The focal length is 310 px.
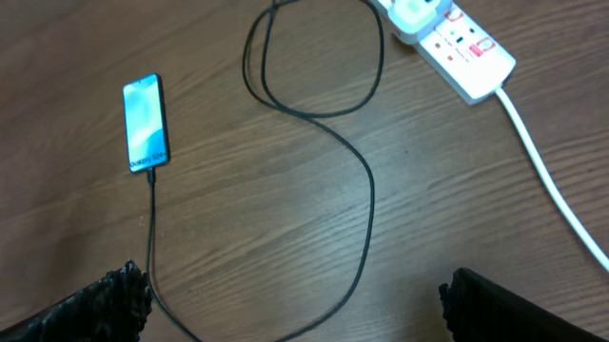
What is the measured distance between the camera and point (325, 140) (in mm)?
417

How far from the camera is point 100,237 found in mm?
503

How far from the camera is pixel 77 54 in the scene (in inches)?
23.18

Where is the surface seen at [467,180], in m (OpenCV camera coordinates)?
(0.194, 0.013, 0.359)

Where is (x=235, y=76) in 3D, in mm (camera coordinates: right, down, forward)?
(-102, -143, 475)

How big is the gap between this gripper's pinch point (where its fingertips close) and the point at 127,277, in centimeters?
4.9

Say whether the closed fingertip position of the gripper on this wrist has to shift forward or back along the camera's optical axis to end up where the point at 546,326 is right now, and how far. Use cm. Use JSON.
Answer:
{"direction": "back", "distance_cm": 3.5}

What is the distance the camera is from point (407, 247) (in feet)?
1.203

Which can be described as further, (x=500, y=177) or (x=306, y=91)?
(x=306, y=91)

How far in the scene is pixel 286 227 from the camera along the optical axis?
414 millimetres

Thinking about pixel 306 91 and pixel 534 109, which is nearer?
pixel 534 109

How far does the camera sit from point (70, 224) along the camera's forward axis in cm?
52.6

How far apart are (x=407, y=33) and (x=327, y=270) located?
0.991ft

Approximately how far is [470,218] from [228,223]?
31.1 centimetres

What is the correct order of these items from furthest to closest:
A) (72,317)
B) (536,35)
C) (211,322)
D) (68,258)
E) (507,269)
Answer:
(68,258), (211,322), (536,35), (507,269), (72,317)

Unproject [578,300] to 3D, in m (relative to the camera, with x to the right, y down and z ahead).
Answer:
(0.282, 0.134, 0.313)

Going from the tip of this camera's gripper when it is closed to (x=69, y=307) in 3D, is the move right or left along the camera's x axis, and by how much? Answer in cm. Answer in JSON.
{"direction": "left", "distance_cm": 4.9}

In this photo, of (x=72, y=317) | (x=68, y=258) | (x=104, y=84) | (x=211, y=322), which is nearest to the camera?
(x=72, y=317)

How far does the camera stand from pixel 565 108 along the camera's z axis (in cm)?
34.1

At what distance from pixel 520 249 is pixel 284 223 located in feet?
0.900

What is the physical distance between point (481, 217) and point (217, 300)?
0.354 meters

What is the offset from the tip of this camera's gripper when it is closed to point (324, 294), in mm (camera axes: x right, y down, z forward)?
(28, 121, 291)

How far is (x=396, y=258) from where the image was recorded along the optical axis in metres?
0.368

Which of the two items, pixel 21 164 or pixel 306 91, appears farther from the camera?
pixel 21 164

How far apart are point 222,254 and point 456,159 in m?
0.332

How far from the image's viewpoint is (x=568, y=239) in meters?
0.322

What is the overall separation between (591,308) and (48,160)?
819 mm
